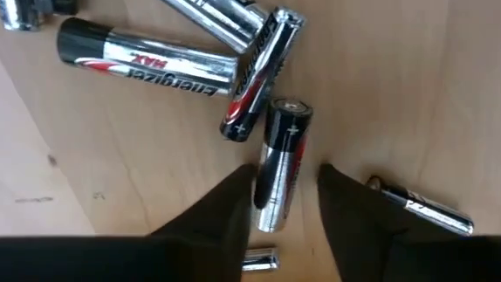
Does a rightward nudge carry the silver cylindrical battery at (430, 210) toward the centre or away from the centre of the image? away from the centre
If a tool must reach the silver cylindrical battery at (430, 210) from the side facing the thinner battery at (289, 113), is that left or right, from the camera's view? left
